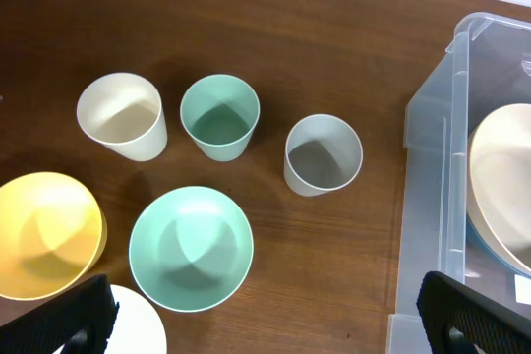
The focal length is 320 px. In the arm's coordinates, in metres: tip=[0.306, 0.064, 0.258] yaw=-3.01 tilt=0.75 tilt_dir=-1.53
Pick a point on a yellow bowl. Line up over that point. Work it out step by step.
Yellow bowl: at (38, 231)
Spot straight below the gripper: (248, 277)
Error right in the image ~ -0.229 m
Error up in the image ~ 0.044 m
Image right, in the arm's axes = (cos(yaw), sin(yaw)) = (cos(-3.01), sin(-3.01)) = (-0.991, -0.131)
Image up, in the arm's axes = (-sin(yaw), cos(yaw)) = (0.131, -0.991)
Move = error right * image right + error up * image up = -0.229 * (-0.991, -0.131) + 0.044 * (0.131, -0.991) = (0.233, -0.014) m
New position = tip + move = (0.306, 0.064) + (0.233, -0.014) = (0.539, 0.050) m
Distance to move = sqrt(0.233**2 + (-0.014)**2) = 0.233 m
Lined up before moving (within 0.02 m)? 0.233 >= 0.02, so no
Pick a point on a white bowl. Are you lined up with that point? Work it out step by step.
White bowl: at (526, 144)
Spot straight below the gripper: (248, 277)
Error right in the image ~ 0.331 m
Error up in the image ~ 0.157 m
Image right, in the arm's axes = (cos(yaw), sin(yaw)) = (cos(-3.01), sin(-3.01)) = (-0.991, -0.131)
Image up, in the arm's axes = (-sin(yaw), cos(yaw)) = (0.131, -0.991)
Move = error right * image right + error up * image up = 0.331 * (-0.991, -0.131) + 0.157 * (0.131, -0.991) = (-0.307, -0.199) m
New position = tip + move = (0.306, 0.064) + (-0.307, -0.199) = (-0.001, -0.135) m
Distance to move = sqrt((-0.307)**2 + (-0.199)**2) = 0.366 m
Lined up (within 0.02 m)? 0.366 >= 0.02, so no
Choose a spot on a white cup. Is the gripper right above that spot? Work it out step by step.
White cup: at (323, 148)
Spot straight below the gripper: (248, 277)
Error right in the image ~ 0.083 m
Error up in the image ~ 0.145 m
Image right, in the arm's axes = (cos(yaw), sin(yaw)) = (cos(-3.01), sin(-3.01)) = (-0.991, -0.131)
Image up, in the arm's axes = (-sin(yaw), cos(yaw)) = (0.131, -0.991)
Move = error right * image right + error up * image up = 0.083 * (-0.991, -0.131) + 0.145 * (0.131, -0.991) = (-0.063, -0.155) m
New position = tip + move = (0.306, 0.064) + (-0.063, -0.155) = (0.243, -0.091) m
Distance to move = sqrt((-0.063)**2 + (-0.155)**2) = 0.167 m
Lined up (within 0.02 m)? 0.167 >= 0.02, so no
